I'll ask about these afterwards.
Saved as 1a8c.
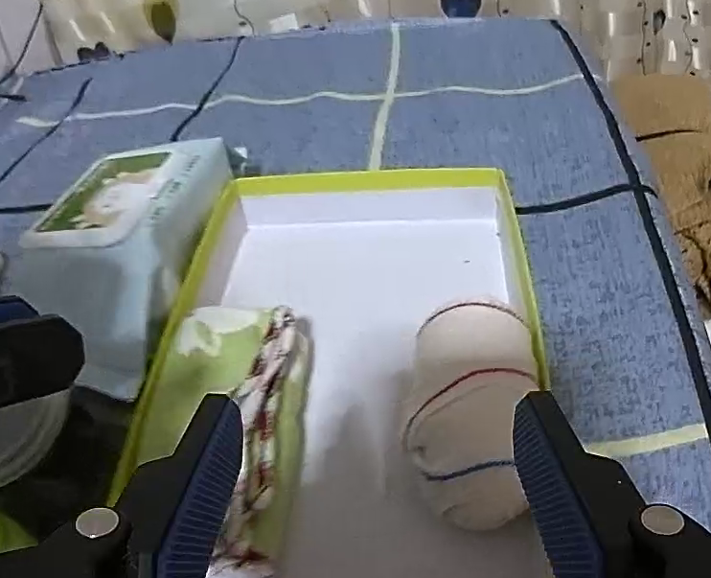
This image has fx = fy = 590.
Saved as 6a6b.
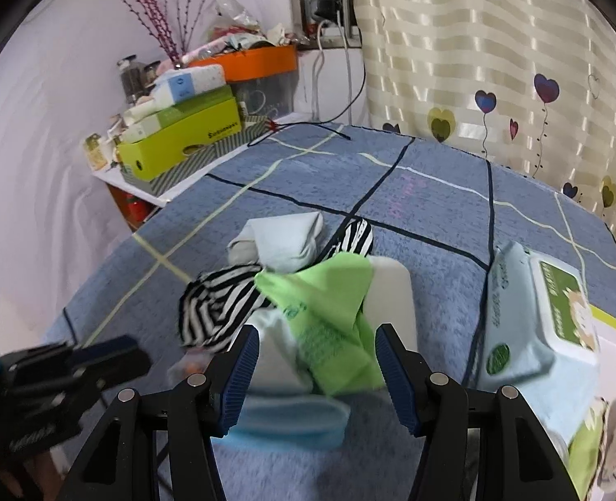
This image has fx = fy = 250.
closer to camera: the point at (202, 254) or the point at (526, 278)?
The point at (526, 278)
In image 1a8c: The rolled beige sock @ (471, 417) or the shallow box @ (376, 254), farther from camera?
The shallow box
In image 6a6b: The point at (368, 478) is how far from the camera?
Approximately 4 inches
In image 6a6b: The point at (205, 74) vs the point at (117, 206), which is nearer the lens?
The point at (205, 74)
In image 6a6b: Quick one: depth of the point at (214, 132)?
Approximately 18 inches
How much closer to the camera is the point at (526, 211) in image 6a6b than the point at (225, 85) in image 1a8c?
8 inches
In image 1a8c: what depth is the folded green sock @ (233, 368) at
Approximately 8 inches
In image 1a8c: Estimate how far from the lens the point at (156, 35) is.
Approximately 23 inches
